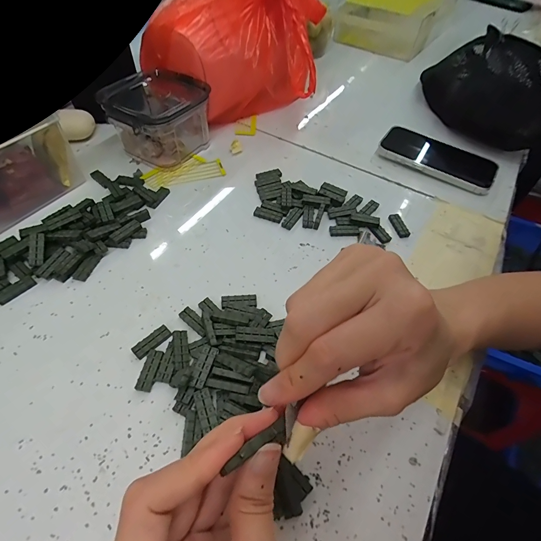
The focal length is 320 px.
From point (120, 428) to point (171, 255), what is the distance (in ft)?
0.531

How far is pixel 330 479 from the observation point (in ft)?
0.711

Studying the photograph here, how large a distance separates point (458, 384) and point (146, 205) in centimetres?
35.4

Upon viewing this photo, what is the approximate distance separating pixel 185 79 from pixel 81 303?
1.005 ft

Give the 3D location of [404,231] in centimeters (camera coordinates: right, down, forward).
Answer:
(15.0, -4.4, 35.6)

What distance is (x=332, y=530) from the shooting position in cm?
20.1

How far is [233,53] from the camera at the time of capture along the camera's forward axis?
0.403 meters

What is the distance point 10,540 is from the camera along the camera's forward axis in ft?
0.629

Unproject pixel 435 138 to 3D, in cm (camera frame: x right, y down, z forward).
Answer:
(24.2, -19.4, 46.8)

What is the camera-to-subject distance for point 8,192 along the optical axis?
1.112 ft

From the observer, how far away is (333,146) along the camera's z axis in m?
0.462

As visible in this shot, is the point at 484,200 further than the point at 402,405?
Yes

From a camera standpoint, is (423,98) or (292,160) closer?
(292,160)

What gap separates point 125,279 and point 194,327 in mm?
90

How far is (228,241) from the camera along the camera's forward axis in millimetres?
341

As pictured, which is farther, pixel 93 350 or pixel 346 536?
pixel 93 350

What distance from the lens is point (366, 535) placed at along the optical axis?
200 mm

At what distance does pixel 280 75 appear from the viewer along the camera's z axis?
45.9 cm

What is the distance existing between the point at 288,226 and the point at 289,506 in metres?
0.251

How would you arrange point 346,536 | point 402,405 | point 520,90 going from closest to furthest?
1. point 402,405
2. point 346,536
3. point 520,90

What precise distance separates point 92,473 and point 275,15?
0.559 m

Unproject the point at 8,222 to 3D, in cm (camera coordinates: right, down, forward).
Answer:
(-28.5, -5.2, 34.7)

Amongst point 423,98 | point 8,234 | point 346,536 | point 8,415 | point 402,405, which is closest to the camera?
point 402,405
